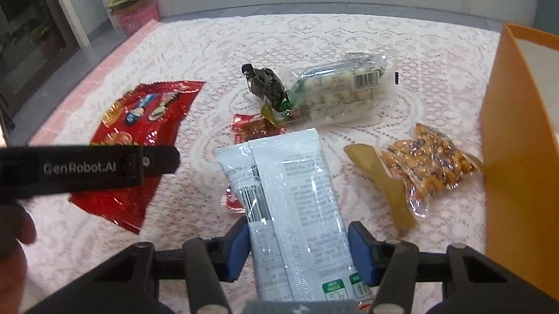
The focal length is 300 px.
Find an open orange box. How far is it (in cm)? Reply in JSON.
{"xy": [518, 166], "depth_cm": 16.3}
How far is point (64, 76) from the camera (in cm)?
171.9
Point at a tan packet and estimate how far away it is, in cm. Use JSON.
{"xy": [386, 178], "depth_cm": 23.8}
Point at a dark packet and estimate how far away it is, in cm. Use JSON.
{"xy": [265, 84], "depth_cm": 31.2}
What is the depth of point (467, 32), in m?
0.423
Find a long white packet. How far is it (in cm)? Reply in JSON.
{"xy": [290, 190], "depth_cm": 14.6}
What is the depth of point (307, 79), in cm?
28.0
